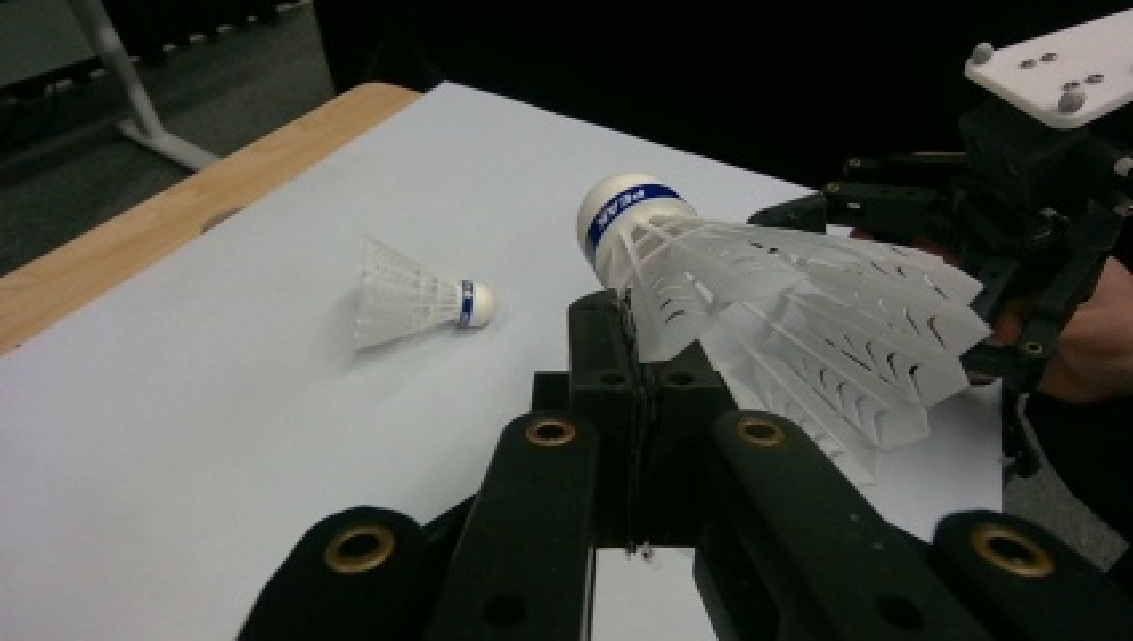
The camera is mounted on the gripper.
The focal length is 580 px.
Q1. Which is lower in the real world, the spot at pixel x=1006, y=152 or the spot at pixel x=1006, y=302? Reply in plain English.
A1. The spot at pixel x=1006, y=302 is lower.

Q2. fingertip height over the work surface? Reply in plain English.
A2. The drop is 6.8 in.

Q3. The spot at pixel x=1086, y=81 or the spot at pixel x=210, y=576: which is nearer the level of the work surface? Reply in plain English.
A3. It's the spot at pixel x=210, y=576.

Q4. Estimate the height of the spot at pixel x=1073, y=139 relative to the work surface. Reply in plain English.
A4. Its height is 6.5 in.

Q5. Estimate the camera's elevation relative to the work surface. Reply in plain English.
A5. It's 10.2 in up.

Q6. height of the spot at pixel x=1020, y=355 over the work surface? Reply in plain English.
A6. Its height is 4.6 in.

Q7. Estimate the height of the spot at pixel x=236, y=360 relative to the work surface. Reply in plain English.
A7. Its height is 0.0 in.

